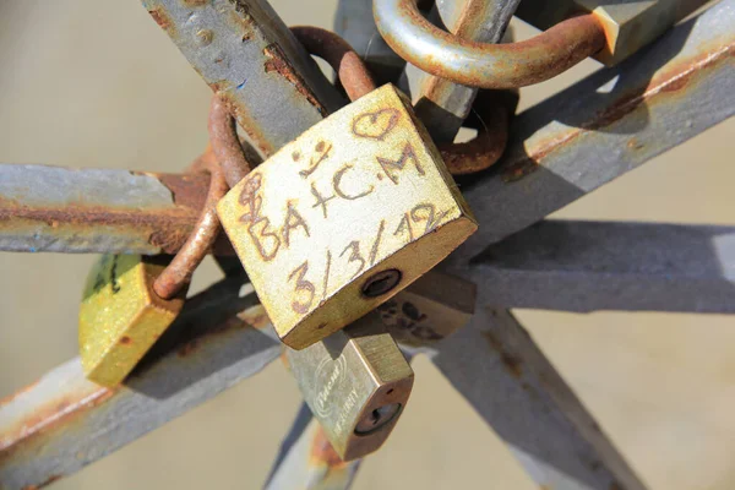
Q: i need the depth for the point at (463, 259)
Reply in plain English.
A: 28.5 centimeters, roughly.
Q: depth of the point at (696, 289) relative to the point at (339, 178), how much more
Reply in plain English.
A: Depth difference is 6.7 centimeters.
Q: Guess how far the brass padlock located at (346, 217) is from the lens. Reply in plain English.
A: Its depth is about 22.8 centimeters.
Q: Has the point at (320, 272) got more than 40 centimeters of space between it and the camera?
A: no
